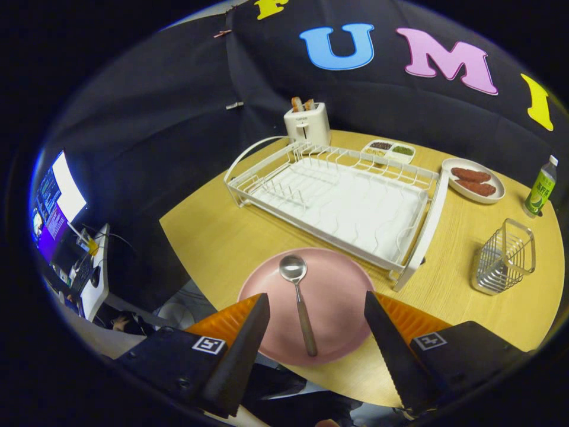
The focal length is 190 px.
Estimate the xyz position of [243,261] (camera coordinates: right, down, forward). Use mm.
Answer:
(-77, 99, 343)

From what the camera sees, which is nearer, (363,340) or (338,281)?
(363,340)

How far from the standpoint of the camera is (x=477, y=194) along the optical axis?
10.59 inches

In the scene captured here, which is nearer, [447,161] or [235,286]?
[235,286]

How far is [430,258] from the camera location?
0.241 meters

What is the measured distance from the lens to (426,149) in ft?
1.644

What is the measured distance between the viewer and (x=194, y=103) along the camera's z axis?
76.8 centimetres

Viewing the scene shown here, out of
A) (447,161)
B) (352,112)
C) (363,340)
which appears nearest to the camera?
(363,340)

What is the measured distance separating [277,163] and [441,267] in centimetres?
52.9

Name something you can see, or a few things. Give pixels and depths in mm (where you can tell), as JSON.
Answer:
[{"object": "brown handle", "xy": [301, 305], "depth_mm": 231}, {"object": "round pink plate", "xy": [342, 297], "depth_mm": 229}, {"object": "white wire dish rack", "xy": [337, 202]}]

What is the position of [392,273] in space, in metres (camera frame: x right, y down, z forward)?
(0.155, 0.102, 0.241)

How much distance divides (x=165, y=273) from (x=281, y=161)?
1.120m

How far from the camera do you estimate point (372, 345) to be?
0.169 metres

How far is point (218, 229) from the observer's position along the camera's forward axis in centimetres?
43.5

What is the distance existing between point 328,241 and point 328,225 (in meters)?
0.057

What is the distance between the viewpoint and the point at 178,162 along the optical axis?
0.876 m

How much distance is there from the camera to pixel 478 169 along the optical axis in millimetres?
341

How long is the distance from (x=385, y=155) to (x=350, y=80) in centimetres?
42.5
